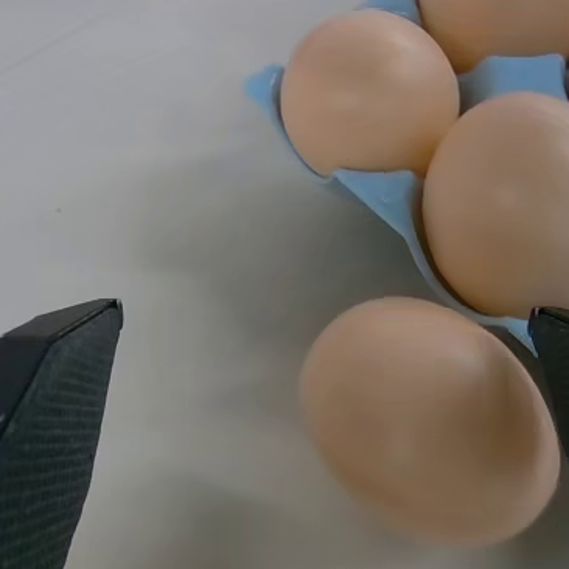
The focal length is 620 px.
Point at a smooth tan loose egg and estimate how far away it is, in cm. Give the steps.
Pixel: (431, 418)
Endpoints: (323, 330), (540, 512)
Size in pixels = sqrt((540 - 323)^2 + (512 - 330)^2) = 283 px
Physical size: about 4.8 cm
Distance from the camera = focal length * physical size / size in pixels = 620 * 4.8 / 283 = 10.5 cm
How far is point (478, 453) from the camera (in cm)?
9.5
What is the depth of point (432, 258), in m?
0.124
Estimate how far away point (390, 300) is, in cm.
11.5
